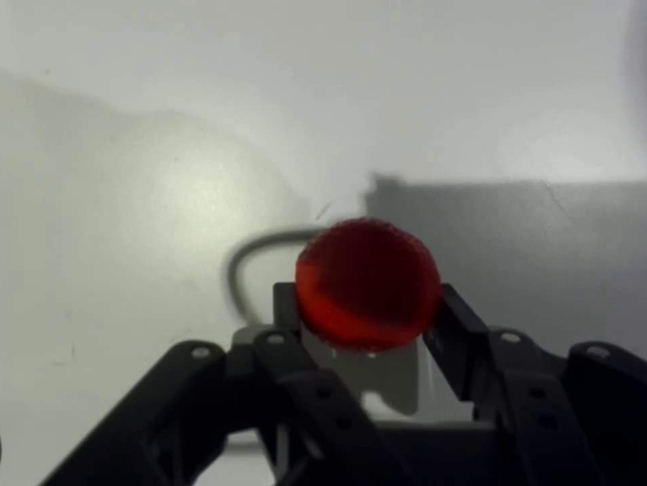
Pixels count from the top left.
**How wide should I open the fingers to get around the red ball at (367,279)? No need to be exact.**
0.04 m

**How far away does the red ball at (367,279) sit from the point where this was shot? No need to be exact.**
0.15 m

